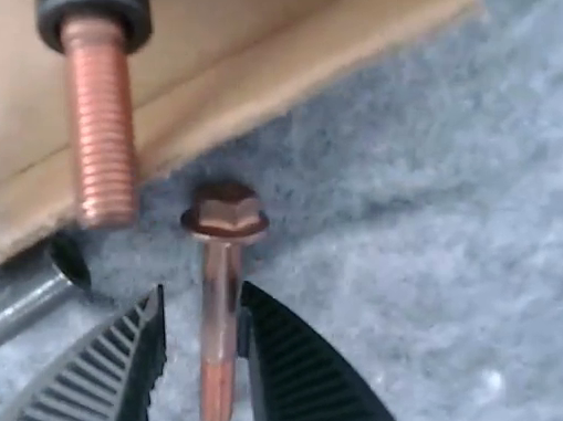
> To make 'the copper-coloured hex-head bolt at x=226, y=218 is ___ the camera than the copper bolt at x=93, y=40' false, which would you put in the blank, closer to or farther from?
closer to
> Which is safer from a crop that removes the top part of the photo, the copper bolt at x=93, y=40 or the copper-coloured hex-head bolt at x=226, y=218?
the copper-coloured hex-head bolt
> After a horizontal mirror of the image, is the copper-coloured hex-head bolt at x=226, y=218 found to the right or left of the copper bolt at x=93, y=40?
left
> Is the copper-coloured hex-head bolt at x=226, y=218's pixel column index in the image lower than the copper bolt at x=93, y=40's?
no
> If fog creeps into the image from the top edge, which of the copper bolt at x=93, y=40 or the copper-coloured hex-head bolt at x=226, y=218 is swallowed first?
the copper bolt
